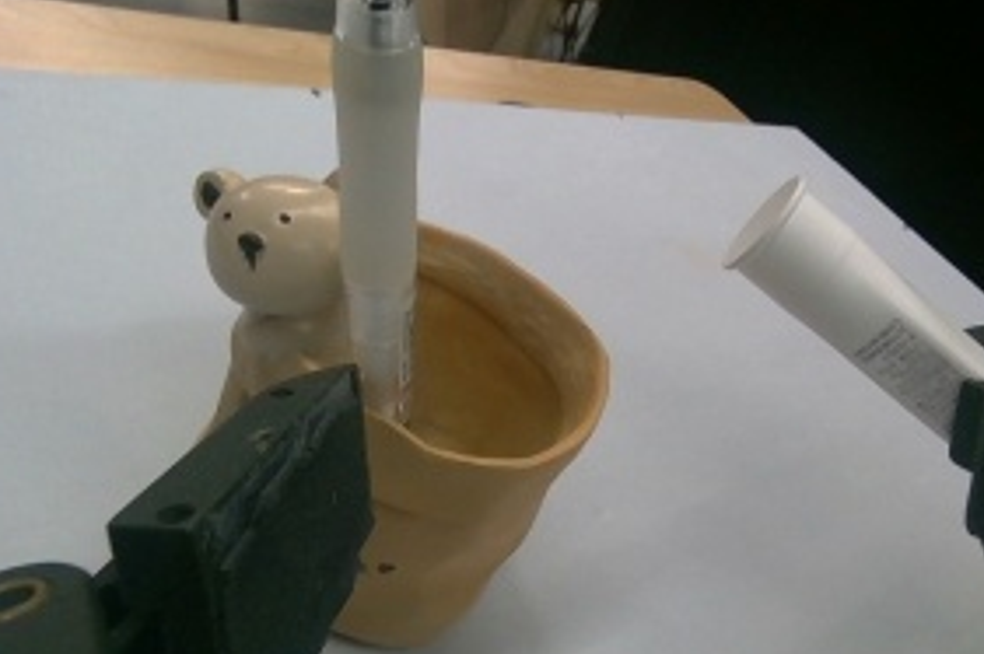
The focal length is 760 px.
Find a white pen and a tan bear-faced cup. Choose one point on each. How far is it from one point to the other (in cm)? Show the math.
White pen: at (376, 40), depth ≈ 9.3 cm
Tan bear-faced cup: at (513, 358), depth ≈ 19.7 cm
Gap in the image plane ≈ 3.5 cm
Depth gap = 19.7 − 9.3 = 10.4 cm
Distance = √(gap in the image plane² + depth gap²) = √(3.5² + 10.4²) = 11.0 cm
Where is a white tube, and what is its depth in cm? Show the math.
Position in the image: (800, 253)
Opposite edges: (834, 346), (893, 273)
Apparent size = √((893 − 834)² + (346 − 273)²) = 94 px
Real size ≈ 2.1 cm
Depth = focal length × real size ÷ apparent size = 760 × 2.1 ÷ 94 = 17.0 cm
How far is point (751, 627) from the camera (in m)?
0.241
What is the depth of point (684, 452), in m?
0.286
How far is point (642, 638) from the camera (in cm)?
22.2
